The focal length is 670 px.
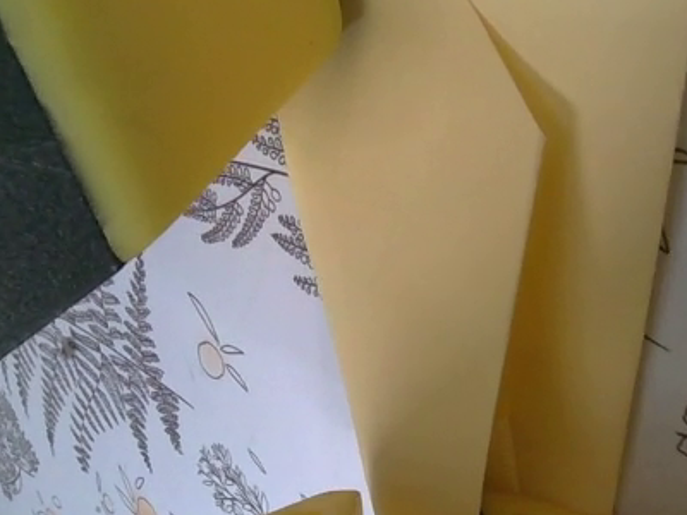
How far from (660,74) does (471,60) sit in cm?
2.0

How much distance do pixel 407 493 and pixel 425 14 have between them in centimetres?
6.0

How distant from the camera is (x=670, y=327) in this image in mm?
66

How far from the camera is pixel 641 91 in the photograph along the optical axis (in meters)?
0.062

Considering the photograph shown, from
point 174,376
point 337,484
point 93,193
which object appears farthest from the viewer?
point 174,376

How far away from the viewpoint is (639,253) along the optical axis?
0.217 ft

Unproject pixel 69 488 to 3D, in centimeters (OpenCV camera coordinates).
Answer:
(-8.5, 7.2, 21.6)

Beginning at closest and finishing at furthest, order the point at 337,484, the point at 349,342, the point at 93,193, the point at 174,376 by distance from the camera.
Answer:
the point at 93,193, the point at 349,342, the point at 337,484, the point at 174,376

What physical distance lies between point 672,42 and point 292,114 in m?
0.050

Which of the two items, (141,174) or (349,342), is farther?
(349,342)

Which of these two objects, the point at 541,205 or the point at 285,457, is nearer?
the point at 541,205

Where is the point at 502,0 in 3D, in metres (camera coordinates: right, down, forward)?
(0.017, -0.027, 0.070)

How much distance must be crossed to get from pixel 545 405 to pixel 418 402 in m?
0.016

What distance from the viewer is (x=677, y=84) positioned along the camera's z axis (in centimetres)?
6.0

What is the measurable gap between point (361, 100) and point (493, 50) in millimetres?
19

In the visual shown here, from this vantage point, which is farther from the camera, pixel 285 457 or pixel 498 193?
pixel 285 457

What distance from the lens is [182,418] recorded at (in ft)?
0.490

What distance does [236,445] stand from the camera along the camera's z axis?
13.6 cm

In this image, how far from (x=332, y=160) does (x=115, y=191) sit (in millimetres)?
32

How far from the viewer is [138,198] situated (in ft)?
0.213

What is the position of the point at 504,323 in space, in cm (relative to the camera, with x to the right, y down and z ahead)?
(1.8, 0.8, 7.5)

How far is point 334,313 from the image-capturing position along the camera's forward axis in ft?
0.314

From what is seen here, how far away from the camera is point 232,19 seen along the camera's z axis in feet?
0.227
